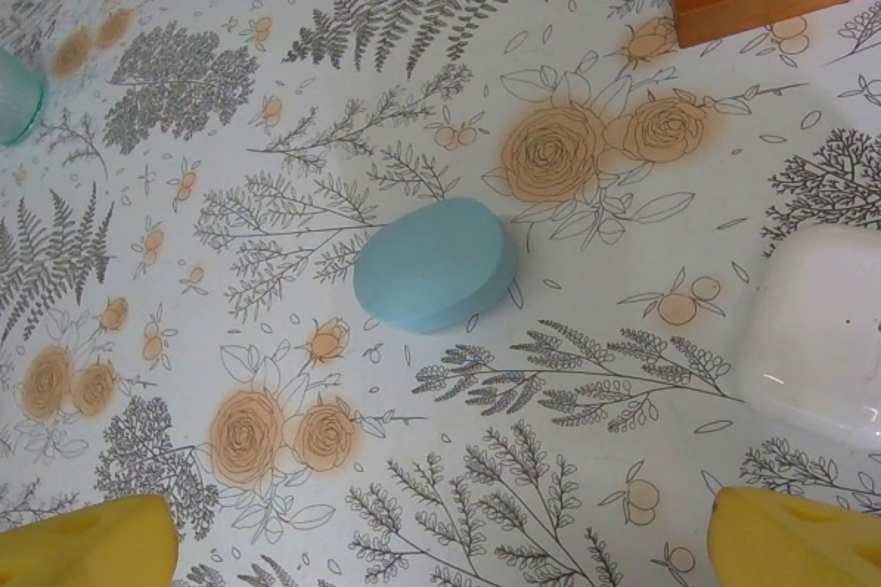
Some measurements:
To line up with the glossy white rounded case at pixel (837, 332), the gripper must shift right.
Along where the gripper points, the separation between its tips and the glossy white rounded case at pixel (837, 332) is 6.3 cm.
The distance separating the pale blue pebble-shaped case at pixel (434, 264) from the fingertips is 11.8 cm.
